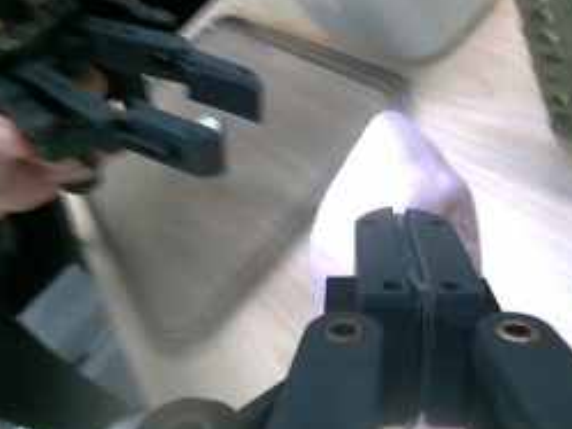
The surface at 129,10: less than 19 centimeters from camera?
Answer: no
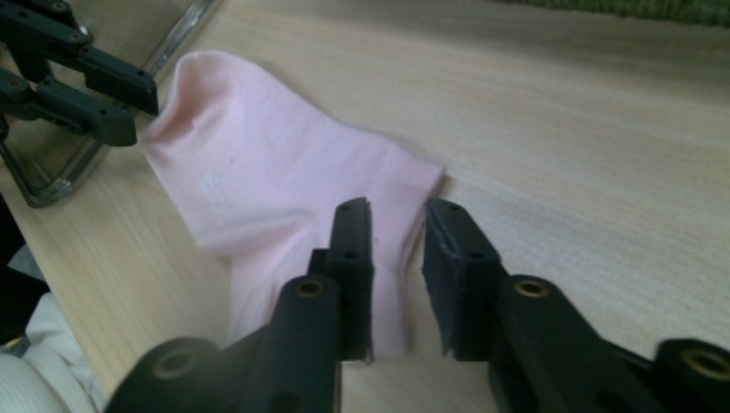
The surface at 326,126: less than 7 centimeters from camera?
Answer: no
